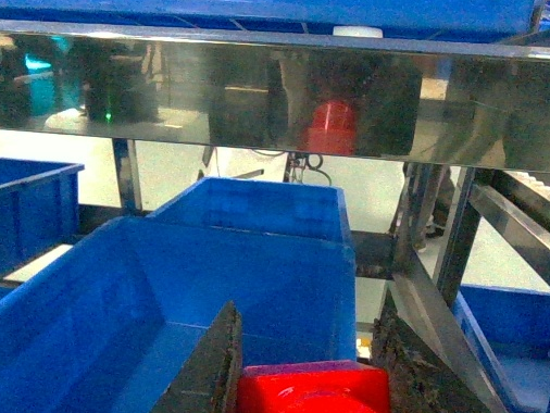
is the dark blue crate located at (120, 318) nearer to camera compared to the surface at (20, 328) No.
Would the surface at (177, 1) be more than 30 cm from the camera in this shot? No.
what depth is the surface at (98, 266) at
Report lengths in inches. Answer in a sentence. The camera sees the surface at (98, 266) at a depth of 21.5 in.
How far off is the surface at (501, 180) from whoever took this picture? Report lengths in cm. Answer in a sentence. The distance from the camera to the surface at (501, 180) is 82.7 cm.
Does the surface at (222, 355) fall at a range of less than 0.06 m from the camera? No.
